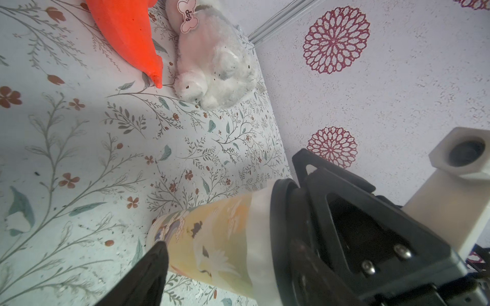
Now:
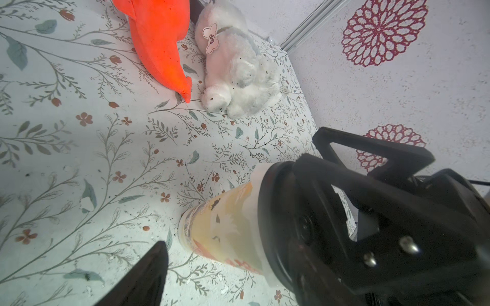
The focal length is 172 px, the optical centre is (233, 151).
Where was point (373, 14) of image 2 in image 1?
[330, 27]
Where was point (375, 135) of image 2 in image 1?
[322, 135]
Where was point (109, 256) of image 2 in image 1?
[59, 288]
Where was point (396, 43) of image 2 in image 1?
[345, 57]
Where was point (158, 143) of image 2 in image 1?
[122, 136]
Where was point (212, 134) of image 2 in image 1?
[185, 127]
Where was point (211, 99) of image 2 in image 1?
[187, 87]
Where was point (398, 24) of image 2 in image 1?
[348, 40]
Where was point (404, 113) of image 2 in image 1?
[345, 119]
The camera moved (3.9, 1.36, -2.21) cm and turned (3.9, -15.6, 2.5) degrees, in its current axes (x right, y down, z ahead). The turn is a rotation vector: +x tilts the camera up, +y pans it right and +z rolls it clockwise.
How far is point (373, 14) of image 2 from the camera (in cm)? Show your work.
Match in image 1: (330, 27)
Lens distortion: small, but non-square pixels can throw off triangulation
Estimated depth ≈ 55.8 cm
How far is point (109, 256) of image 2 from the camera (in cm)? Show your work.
Match in image 1: (59, 288)
Lens distortion: small, but non-square pixels can throw off triangulation
Estimated depth ≈ 18.6 cm
